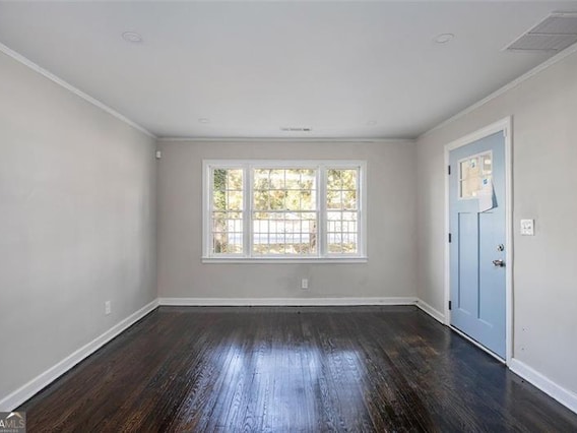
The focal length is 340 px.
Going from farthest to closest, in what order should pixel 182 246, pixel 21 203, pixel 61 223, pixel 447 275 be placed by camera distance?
pixel 182 246, pixel 447 275, pixel 61 223, pixel 21 203

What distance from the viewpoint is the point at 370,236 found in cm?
507

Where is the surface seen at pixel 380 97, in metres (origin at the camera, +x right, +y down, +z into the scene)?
(0.90, -1.16, 3.27)

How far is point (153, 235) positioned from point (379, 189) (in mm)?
3412

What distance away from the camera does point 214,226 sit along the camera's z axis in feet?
16.8

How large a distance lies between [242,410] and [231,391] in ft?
0.88

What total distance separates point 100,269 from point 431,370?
11.0ft

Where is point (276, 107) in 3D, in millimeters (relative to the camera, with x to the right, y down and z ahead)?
(-123, -1151, 3545)

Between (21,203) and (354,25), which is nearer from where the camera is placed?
(354,25)

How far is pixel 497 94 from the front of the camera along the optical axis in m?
3.14

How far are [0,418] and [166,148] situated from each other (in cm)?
365

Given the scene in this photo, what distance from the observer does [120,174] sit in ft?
12.9

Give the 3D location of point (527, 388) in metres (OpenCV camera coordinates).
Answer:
(1.87, 1.34, 2.63)

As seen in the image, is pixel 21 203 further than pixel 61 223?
No

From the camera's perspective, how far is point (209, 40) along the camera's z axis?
2210 millimetres

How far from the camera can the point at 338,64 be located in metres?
2.56

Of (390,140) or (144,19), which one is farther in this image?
(390,140)

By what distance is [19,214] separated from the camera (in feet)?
8.00

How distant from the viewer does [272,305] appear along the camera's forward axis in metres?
4.99

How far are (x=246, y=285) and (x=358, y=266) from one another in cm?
170

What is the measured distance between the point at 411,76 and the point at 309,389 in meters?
2.66

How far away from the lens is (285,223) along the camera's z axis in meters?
5.14

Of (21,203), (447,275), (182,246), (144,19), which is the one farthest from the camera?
(182,246)
